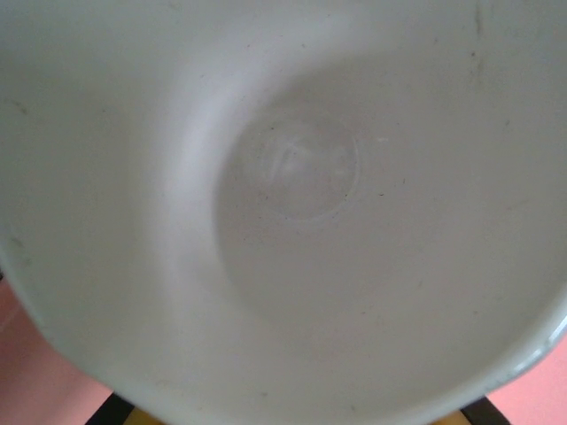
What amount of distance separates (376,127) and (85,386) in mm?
168

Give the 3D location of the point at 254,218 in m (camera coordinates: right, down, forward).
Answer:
(-0.009, 0.001, 0.092)

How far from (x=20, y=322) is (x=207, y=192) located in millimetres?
131

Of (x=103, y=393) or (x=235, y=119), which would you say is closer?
(x=235, y=119)

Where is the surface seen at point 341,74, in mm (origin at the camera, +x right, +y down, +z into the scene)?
(14, -36, 89)

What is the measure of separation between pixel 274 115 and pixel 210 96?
1.8cm

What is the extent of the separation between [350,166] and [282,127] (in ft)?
0.070

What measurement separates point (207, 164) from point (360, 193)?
0.040 meters

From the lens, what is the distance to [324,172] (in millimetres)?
95

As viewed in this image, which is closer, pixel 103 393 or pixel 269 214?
pixel 269 214

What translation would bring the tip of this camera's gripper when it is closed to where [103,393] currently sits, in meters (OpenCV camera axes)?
(-0.086, 0.049, 0.064)

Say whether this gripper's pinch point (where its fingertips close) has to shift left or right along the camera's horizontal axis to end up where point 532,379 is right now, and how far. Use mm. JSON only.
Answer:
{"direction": "right", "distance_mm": 114}

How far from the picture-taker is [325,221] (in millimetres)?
93

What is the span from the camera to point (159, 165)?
0.260 feet

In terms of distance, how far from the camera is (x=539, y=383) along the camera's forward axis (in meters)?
0.160

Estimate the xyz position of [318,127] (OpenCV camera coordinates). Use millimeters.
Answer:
(9, -23, 94)

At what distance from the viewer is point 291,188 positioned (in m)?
0.095

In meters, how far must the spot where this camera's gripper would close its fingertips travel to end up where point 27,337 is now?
0.135

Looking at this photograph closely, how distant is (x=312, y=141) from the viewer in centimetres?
9.4

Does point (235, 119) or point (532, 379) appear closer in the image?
point (235, 119)

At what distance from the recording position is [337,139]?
0.094m

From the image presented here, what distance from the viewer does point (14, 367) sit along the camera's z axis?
15.5cm

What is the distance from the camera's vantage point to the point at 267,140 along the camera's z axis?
0.309ft

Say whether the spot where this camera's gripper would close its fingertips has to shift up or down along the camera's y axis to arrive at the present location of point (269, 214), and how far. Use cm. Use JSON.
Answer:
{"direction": "up", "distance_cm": 3.4}
